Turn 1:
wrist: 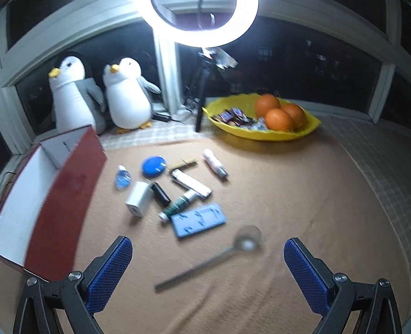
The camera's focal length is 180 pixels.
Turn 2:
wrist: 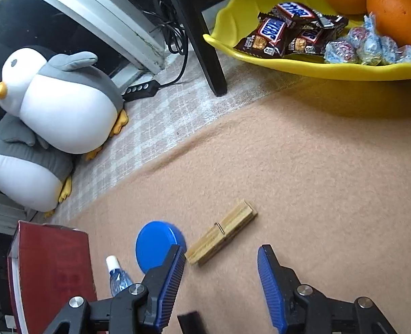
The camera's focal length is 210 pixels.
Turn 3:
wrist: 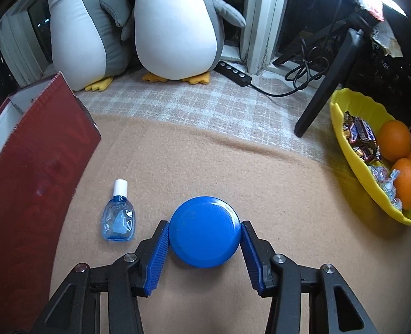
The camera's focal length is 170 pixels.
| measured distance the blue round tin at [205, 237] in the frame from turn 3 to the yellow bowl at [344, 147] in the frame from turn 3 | 6.6 in |
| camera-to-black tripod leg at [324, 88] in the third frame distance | 5.8 in |
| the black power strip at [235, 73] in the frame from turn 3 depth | 9.4 in |
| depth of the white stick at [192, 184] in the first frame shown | 12.4 in |
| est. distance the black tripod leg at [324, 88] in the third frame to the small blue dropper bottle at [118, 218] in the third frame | 9.7 in |
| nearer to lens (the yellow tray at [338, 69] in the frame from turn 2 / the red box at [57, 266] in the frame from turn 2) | The yellow tray |
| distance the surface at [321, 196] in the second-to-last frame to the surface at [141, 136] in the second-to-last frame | 8.0 in |
